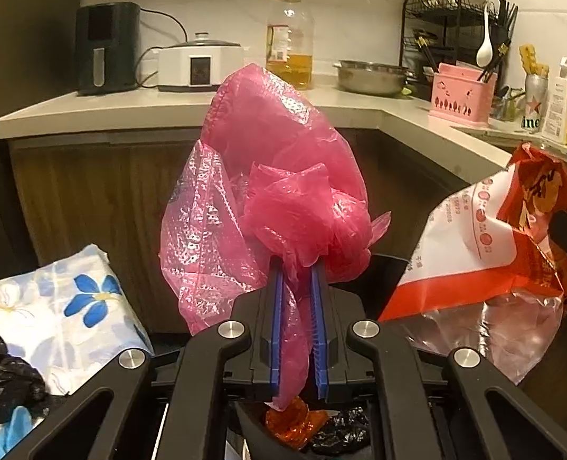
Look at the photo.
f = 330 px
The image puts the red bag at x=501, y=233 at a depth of 123 millimeters.
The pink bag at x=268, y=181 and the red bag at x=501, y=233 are 105 millimeters apart.
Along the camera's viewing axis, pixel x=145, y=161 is 689 millimeters out.
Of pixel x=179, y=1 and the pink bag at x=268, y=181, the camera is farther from pixel x=179, y=1.
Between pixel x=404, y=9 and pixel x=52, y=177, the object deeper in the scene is pixel x=404, y=9.
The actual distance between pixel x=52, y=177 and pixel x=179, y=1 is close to 776 millimeters.
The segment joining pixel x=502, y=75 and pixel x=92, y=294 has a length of 1282 millimeters.
